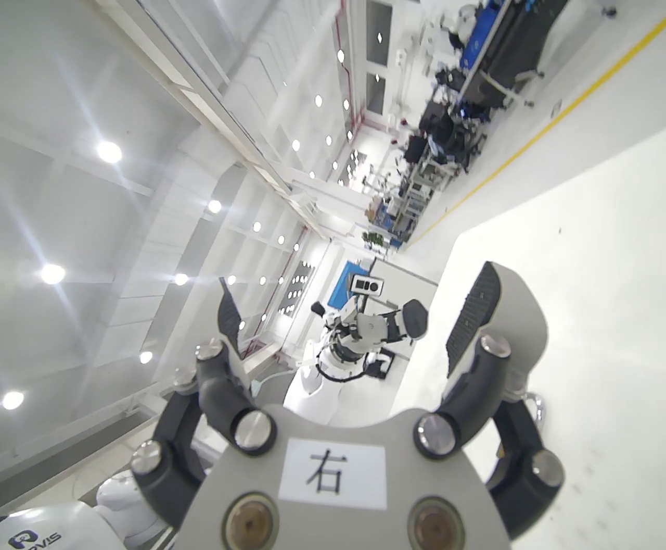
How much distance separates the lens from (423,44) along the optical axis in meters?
3.577

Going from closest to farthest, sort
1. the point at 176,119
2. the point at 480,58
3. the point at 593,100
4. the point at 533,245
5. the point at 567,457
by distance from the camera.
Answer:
1. the point at 567,457
2. the point at 533,245
3. the point at 593,100
4. the point at 480,58
5. the point at 176,119

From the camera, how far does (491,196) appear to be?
8.713 feet

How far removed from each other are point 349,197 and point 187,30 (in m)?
3.959

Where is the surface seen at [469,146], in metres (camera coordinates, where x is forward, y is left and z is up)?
(4.270, -2.424, 2.078)

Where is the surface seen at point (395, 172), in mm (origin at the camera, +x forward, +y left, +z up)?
(6284, -1631, 2342)

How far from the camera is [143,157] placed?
3417mm

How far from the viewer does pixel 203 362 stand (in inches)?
3.08

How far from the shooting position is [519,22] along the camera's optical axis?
201.0cm

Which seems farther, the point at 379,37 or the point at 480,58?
the point at 379,37

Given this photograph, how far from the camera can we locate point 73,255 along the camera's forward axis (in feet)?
9.680

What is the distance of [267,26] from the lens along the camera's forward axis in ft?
11.377

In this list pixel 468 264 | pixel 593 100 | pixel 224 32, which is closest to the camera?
pixel 468 264

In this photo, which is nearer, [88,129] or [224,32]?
[88,129]

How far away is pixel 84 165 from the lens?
2.825 m

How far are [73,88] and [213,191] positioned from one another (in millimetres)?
2234

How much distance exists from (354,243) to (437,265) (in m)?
3.272

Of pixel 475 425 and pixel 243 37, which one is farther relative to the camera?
pixel 243 37

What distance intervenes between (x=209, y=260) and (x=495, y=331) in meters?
5.241

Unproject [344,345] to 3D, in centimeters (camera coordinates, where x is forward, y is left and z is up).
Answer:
(38.4, -2.1, -12.4)

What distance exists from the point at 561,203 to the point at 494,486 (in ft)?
1.289

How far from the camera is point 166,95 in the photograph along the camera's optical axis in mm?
3305

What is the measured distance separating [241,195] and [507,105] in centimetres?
482.3
